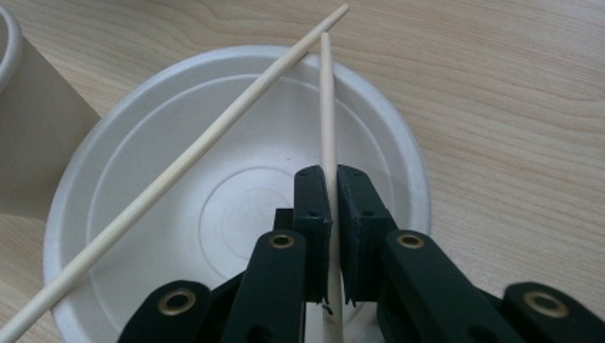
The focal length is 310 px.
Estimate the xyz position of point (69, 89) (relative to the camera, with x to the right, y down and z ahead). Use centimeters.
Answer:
(-9.6, -3.4, 12.7)

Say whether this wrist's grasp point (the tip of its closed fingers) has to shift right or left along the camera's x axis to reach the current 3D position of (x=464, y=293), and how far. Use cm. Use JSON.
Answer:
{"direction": "right", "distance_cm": 1.9}

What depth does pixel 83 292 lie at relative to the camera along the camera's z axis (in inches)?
4.25

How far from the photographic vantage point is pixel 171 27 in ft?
0.695

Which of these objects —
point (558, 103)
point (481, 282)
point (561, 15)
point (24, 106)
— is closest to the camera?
point (24, 106)

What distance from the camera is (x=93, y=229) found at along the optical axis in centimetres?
12.0

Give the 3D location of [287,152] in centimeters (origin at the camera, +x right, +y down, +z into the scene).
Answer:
(-0.7, -1.0, 16.2)

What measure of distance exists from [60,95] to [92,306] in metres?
0.080

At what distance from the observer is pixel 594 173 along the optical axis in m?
0.144

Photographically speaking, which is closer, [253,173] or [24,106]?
[24,106]

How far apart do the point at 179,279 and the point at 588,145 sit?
0.205 meters

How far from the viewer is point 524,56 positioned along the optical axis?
17.3 cm

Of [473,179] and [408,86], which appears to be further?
[408,86]

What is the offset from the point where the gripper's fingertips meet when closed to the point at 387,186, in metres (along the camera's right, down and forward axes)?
(0.020, -0.001, -0.008)

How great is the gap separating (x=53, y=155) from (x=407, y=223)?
5.21 inches

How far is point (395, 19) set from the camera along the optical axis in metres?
0.194

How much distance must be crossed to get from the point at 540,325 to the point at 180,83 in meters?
0.142

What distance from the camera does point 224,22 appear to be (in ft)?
0.684

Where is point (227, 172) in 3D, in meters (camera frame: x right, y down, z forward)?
(-0.039, 0.000, 0.162)

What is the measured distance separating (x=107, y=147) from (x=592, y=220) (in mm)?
212

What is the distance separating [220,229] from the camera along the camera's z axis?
0.497 ft

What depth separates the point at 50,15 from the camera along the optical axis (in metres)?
0.231

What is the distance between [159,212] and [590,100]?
22.3 centimetres

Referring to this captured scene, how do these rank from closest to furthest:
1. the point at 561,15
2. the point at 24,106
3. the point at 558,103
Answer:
the point at 24,106
the point at 558,103
the point at 561,15

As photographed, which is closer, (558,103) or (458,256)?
(458,256)

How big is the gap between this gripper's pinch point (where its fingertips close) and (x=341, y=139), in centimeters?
2.2

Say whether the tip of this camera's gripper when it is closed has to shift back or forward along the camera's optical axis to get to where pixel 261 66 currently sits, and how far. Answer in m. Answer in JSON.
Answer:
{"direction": "forward", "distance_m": 0.024}
